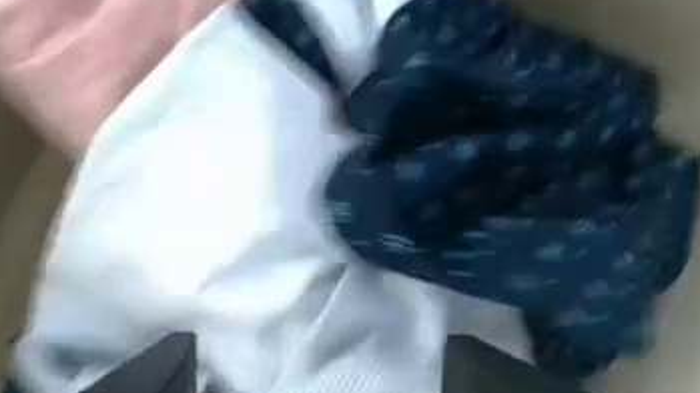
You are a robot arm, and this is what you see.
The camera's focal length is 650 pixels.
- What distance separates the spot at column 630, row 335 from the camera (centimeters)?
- About 22.4 cm.
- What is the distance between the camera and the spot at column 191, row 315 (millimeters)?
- About 188 mm.
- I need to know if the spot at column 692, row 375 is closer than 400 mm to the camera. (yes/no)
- Yes.
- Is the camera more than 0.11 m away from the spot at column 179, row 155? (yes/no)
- Yes.
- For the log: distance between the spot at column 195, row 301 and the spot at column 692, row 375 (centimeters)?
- About 16.4 cm.
